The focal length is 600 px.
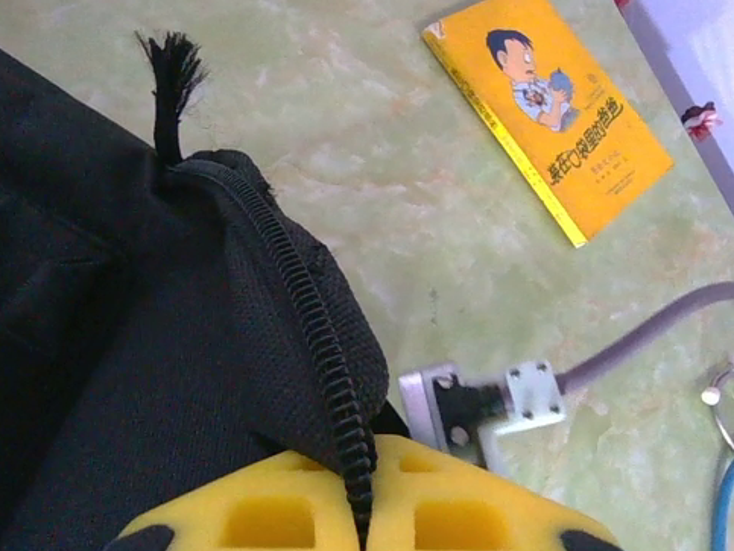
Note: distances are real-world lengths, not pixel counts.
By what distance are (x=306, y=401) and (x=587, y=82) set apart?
0.51 meters

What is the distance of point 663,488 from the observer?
0.44 m

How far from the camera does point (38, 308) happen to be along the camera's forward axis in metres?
0.25

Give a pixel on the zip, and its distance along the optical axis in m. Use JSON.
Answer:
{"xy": [312, 311], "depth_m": 0.084}

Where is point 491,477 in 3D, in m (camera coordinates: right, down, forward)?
(0.016, 0.026, 0.077)

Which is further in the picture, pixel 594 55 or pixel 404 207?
pixel 594 55

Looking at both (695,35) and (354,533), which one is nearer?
(354,533)

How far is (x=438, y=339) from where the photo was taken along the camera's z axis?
394mm

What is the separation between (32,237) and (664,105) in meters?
0.57

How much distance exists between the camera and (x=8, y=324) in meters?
0.24

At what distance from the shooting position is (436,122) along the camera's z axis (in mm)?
450

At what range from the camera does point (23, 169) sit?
0.26 m

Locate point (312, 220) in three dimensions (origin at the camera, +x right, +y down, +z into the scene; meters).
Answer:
(-0.035, -0.035, 0.380)

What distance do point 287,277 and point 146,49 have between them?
1.022 ft

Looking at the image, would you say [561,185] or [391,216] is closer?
[391,216]

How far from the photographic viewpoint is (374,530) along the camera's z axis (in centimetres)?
6.5

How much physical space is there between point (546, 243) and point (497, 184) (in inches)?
2.32

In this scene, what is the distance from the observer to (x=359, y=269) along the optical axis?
385mm
